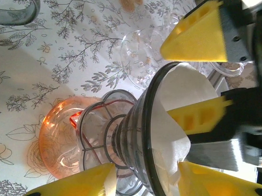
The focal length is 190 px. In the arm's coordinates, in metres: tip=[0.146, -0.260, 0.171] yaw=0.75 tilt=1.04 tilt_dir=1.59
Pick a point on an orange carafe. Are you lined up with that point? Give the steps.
Orange carafe: pixel (61, 140)
Spot straight below the gripper: (147, 170)
Gap right in the image ≈ 0.025 m (as if seen from straight overhead; perspective puts the point's pixel left of the landing spot)
Gap up in the image ≈ 0.021 m
Image right, in the arm's axes = (cos(yaw), sin(yaw)) = (cos(0.75), sin(0.75)) = (0.732, 0.682)
Image up, in the arm's axes = (-sin(yaw), cos(yaw)) = (-0.682, 0.732)
Move = gap right * image right + gap up * image up = 0.025 * (0.732, 0.682) + 0.021 * (-0.682, 0.732) = (0.004, 0.032) m
Goal = tip + move = (0.146, -0.260) + (0.004, 0.032) = (0.150, -0.228) m
Distance to move = sqrt(0.004^2 + 0.032^2) = 0.032 m
Lined up (within 0.02 m)? 0.032 >= 0.02, so no
